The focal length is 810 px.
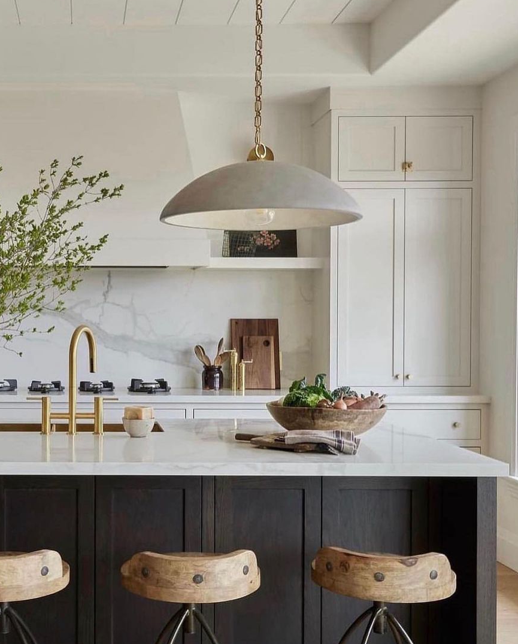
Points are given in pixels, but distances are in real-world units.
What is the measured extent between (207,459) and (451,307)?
271cm

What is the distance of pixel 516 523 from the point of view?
170 inches

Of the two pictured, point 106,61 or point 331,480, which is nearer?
point 331,480

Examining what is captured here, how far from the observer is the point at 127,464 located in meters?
2.34

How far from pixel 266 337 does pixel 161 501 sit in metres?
2.60

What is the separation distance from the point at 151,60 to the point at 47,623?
9.97 feet

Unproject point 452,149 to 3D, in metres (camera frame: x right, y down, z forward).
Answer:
(1.13, -1.01, 4.72)

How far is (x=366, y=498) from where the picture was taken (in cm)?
265

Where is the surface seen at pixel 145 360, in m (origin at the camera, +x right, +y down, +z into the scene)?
(-0.72, 0.24, 5.09)

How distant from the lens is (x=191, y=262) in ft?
14.8

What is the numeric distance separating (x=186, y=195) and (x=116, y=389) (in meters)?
2.57

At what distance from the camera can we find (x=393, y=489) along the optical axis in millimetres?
2653

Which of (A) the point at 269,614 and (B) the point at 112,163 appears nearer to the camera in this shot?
(A) the point at 269,614

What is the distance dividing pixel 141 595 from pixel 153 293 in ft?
10.0

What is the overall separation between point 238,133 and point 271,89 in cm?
50

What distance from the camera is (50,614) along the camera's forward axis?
2.60 meters

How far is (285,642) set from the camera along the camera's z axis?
2.64 metres

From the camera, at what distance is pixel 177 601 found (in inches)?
82.7

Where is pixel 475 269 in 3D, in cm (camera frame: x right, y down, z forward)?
(127, -31, 474)

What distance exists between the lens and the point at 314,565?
2.31m

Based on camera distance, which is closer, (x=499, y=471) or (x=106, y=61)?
(x=499, y=471)
